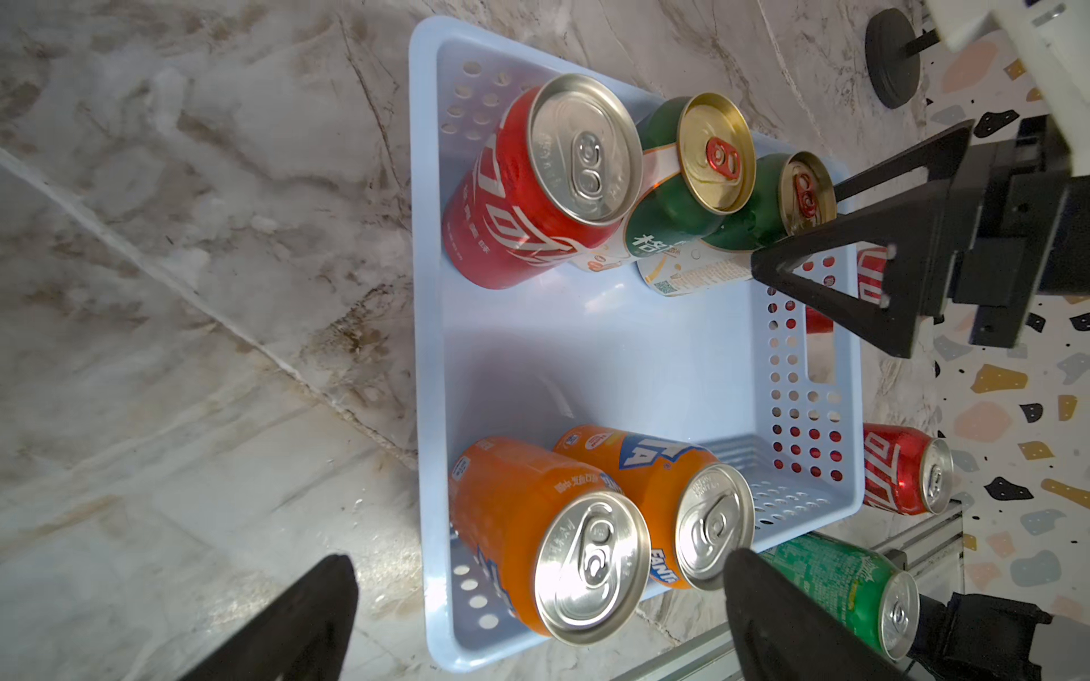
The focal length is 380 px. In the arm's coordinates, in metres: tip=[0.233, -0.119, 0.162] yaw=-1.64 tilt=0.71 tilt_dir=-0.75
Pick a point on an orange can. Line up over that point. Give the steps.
Orange can: at (550, 528)
Spot straight below the gripper: (419, 461)
Error right in the image ≈ 0.025 m
Error up in the image ≈ -0.006 m
Image right, in the arm's axes = (cos(yaw), sin(yaw)) = (cos(-1.64), sin(-1.64)) = (-0.069, -0.998)
Image up, in the arm's axes = (-sin(yaw), cos(yaw)) = (0.998, -0.069)
Move = error right · image right + error up · image up = 0.025 · (-0.069, -0.998) + (-0.006) · (0.998, -0.069) = (-0.008, -0.025) m
Target = tip + move = (0.233, -0.119) + (-0.008, -0.025) = (0.225, -0.144) m
Distance to move = √((-0.008)² + (-0.025)²) = 0.026 m
Lined up before moving (within 0.02 m)? 0.026 ≥ 0.02, so no
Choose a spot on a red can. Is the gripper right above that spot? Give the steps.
Red can: at (546, 192)
Spot straight below the gripper: (419, 461)
Error right in the image ≈ 0.022 m
Error up in the image ≈ 0.109 m
Image right, in the arm's axes = (cos(yaw), sin(yaw)) = (cos(-1.64), sin(-1.64)) = (-0.069, -0.998)
Image up, in the arm's axes = (-sin(yaw), cos(yaw)) = (0.998, -0.069)
Move = error right · image right + error up · image up = 0.022 · (-0.069, -0.998) + 0.109 · (0.998, -0.069) = (0.107, -0.029) m
Target = tip + move = (0.233, -0.119) + (0.107, -0.029) = (0.340, -0.148) m
Distance to move = √(0.107² + (-0.029)²) = 0.111 m
Lined up (within 0.02 m)? 0.111 ≥ 0.02, so no
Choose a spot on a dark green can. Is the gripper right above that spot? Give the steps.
Dark green can: at (853, 583)
Spot straight below the gripper: (419, 461)
Error right in the image ≈ 0.275 m
Error up in the image ≈ -0.088 m
Image right, in the arm's axes = (cos(yaw), sin(yaw)) = (cos(-1.64), sin(-1.64)) = (-0.069, -0.998)
Image up, in the arm's axes = (-sin(yaw), cos(yaw)) = (0.998, -0.069)
Move = error right · image right + error up · image up = 0.275 · (-0.069, -0.998) + (-0.088) · (0.998, -0.069) = (-0.107, -0.268) m
Target = tip + move = (0.233, -0.119) + (-0.107, -0.268) = (0.126, -0.387) m
Distance to move = √((-0.107)² + (-0.268)²) = 0.289 m
Lined up (within 0.02 m)? 0.289 ≥ 0.02, so no
